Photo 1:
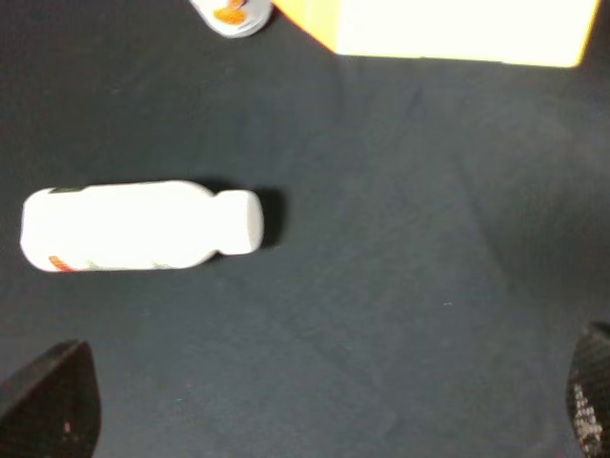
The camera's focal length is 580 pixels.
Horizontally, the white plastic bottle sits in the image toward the left.
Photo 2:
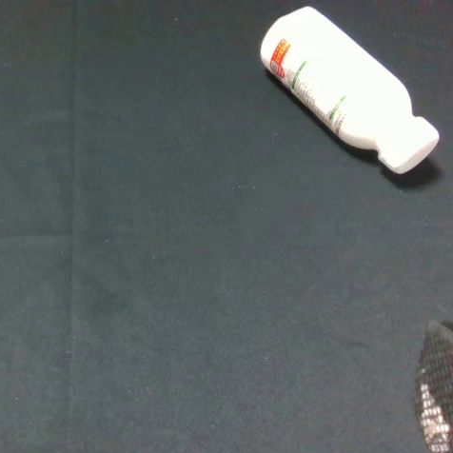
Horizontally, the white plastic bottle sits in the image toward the right.
